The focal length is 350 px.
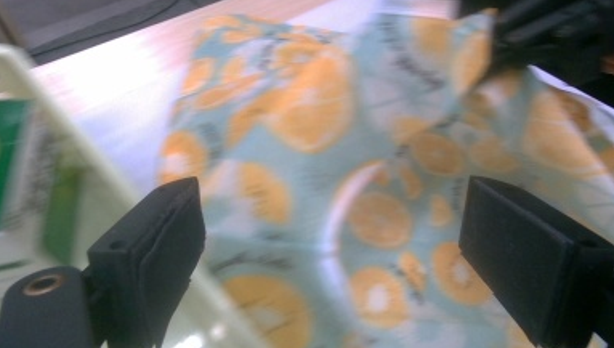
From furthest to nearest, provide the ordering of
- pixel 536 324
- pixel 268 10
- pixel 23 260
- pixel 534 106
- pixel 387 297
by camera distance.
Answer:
pixel 268 10 > pixel 387 297 > pixel 534 106 > pixel 23 260 > pixel 536 324

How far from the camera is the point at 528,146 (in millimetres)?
216

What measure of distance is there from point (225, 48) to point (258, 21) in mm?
161

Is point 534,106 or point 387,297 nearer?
point 534,106

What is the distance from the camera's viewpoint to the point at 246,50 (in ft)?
0.947

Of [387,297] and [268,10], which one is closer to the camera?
[387,297]

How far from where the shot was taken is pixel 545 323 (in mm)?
69

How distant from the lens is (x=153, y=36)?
393 millimetres

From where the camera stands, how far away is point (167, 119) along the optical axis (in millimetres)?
300

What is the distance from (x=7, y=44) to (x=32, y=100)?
1379mm

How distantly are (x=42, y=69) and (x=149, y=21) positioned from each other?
4.173 ft

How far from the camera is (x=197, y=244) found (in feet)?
0.292

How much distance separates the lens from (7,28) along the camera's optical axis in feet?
3.755

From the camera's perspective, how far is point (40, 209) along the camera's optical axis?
0.600ft

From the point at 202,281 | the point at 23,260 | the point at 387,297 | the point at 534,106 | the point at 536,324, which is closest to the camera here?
the point at 536,324

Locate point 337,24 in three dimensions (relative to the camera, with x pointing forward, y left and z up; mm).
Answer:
(424, -37, 181)

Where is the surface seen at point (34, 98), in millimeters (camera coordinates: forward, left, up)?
(209, 168, 46)

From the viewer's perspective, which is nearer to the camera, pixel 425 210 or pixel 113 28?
pixel 425 210

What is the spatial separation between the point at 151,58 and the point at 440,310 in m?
0.364

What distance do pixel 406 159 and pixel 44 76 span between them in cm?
35.6

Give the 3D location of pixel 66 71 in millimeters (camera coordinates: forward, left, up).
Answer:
(341, 242, 103)

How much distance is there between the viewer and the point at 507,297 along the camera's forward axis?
80 millimetres

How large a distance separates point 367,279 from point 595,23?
0.195 m
